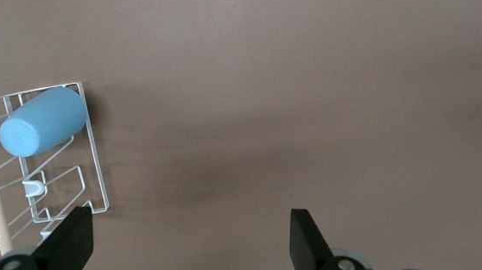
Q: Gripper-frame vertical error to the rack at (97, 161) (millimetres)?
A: down by 99 mm
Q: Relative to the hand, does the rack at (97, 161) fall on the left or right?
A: left
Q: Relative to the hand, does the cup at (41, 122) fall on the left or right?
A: left
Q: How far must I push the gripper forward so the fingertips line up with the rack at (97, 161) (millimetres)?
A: 395 mm
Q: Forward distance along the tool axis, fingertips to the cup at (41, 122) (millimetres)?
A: 256 mm
